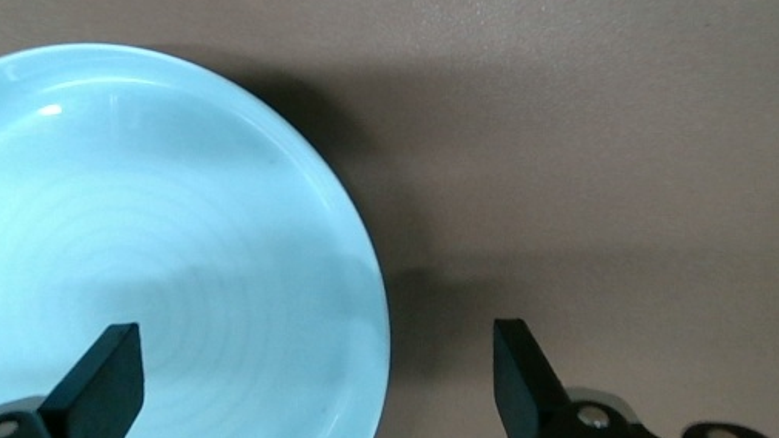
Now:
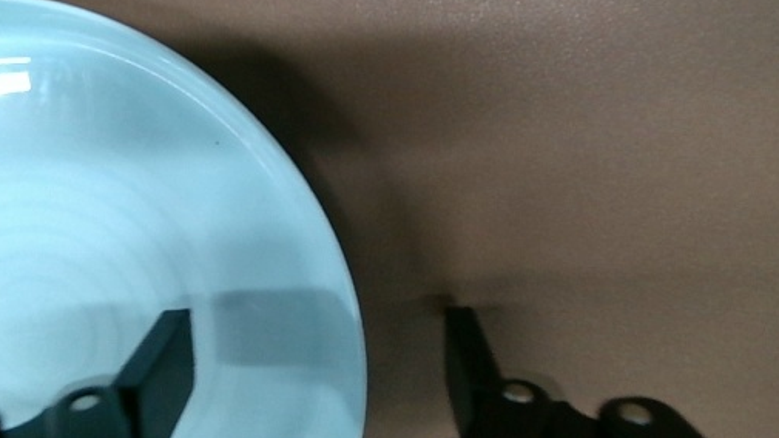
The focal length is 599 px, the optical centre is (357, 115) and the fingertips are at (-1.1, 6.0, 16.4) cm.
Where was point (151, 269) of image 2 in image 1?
[213, 258]
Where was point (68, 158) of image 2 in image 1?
[150, 171]
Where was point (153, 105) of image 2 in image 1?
[220, 129]
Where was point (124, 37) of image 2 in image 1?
[199, 77]
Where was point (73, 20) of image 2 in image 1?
[161, 64]
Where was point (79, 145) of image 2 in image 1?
[159, 161]
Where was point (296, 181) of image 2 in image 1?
[336, 190]
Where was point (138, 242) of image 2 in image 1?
[203, 237]
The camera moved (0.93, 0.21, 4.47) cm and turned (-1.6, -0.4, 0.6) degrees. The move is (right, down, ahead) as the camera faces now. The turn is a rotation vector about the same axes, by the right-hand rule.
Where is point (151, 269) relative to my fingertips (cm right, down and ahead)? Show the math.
Same point in image 1: (213, 258)
Lens distortion: small
Without the rotation = (213, 258) rotated by (1.6, 0.4, -0.6) degrees = (220, 242)
Disparity in x = 220 − 151 = 69 px
Pixels from centre = 220 − 357 = -137 px
Depth = (focal length × move right − pixels from centre × move ahead) ÷ disparity = (599 × 0.93 − (-137) × 4.47) ÷ 69 = (557.07 − (-612.39)) ÷ 69 = 1169.46 ÷ 69 = 16.9 cm
Right of the camera = (x − centre x) × depth ÷ focal length = (151 − 357) × 16.9 ÷ 599 = -5.8 cm
Down from the camera = (y − centre y) × depth ÷ focal length = (269 − 115) × 16.9 ÷ 599 = 4.3 cm
From the fingertips = (right, down, depth) − fingertips = (-5.8, 4.3, 16.9) − (-1.1, 6.0, 16.4) = (-4.7, -1.7, 0.5) cm
Between the fingers? maybe
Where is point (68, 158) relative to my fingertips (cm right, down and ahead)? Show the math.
Same point in image 1: (150, 171)
Lens distortion: small
Without the rotation = (150, 171) rotated by (1.6, 0.4, -0.6) degrees = (156, 156)
Disparity in x = 156 − 68 = 88 px
Pixels from centre = 156 − 357 = -201 px
Depth = (focal length × move right − pixels from centre × move ahead) ÷ disparity = (599 × 0.93 − (-201) × 4.47) ÷ 88 = (557.07 − (-898.47)) ÷ 88 = 1455.54 ÷ 88 = 16.5 cm
Right of the camera = (x − centre x) × depth ÷ focal length = (68 − 357) × 16.5 ÷ 599 = -8.0 cm
Down from the camera = (y − centre y) × depth ÷ focal length = (158 − 115) × 16.5 ÷ 599 = 1.2 cm
From the fingertips = (right, down, depth) − fingertips = (-8.0, 1.2, 16.5) − (-1.1, 6.0, 16.4) = (-6.9, -4.8, 0.1) cm
Between the fingers? no
